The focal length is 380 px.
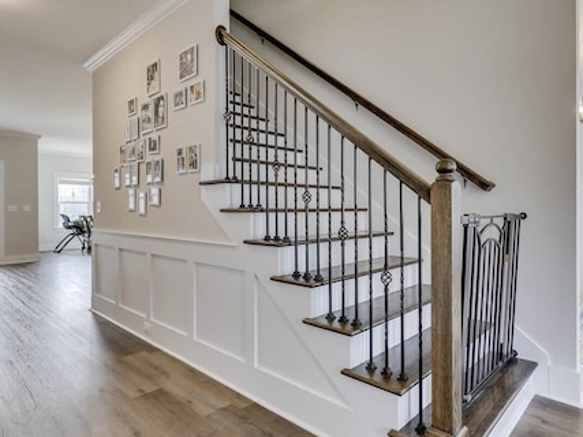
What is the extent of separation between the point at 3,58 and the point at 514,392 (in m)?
5.29

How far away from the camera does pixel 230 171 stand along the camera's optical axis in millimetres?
2548

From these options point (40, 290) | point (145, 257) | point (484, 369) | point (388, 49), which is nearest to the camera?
point (484, 369)

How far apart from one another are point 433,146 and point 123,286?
9.50 ft

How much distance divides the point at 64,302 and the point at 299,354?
12.3ft

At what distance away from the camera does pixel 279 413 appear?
199 centimetres

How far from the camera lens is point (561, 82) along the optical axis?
1.85 meters

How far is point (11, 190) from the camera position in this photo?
8.16 meters

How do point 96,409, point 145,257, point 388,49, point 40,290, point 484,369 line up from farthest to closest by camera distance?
point 40,290, point 145,257, point 388,49, point 96,409, point 484,369

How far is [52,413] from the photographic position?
2.14 meters

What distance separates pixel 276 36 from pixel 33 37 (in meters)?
2.12

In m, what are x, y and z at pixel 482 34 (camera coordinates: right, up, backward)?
(1.18, 1.13, -2.15)

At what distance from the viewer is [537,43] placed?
1.94 metres

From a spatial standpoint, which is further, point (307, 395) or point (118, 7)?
point (118, 7)

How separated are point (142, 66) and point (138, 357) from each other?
90.4 inches

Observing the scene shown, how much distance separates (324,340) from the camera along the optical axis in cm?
173

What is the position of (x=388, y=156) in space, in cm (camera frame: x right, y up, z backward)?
(38, 24, -142)

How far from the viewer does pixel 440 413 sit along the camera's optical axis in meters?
1.32

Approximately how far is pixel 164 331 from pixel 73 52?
288 centimetres

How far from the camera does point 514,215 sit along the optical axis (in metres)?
1.96

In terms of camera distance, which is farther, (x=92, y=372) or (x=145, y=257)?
(x=145, y=257)

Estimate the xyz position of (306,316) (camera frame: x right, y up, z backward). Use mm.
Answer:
(87, -470, -1831)

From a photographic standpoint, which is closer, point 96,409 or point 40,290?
point 96,409
